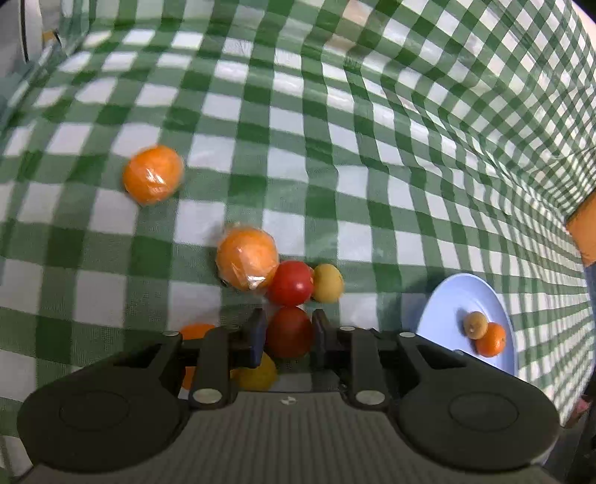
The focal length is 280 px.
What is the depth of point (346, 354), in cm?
9.3
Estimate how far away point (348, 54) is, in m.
0.294
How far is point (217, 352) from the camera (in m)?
0.081
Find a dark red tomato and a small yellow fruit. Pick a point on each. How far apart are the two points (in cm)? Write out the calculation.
Dark red tomato: at (290, 288), depth: about 15.9 cm
Small yellow fruit: at (327, 278), depth: about 18.0 cm
Gap in the image plane: about 2.5 cm
Depth gap = 18.0 - 15.9 = 2.1 cm
Straight-line distance = sqrt(gap in the image plane^2 + depth gap^2) = sqrt(2.5^2 + 2.1^2) = 3.3 cm
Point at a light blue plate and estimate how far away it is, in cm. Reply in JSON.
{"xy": [460, 295], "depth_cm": 23.4}
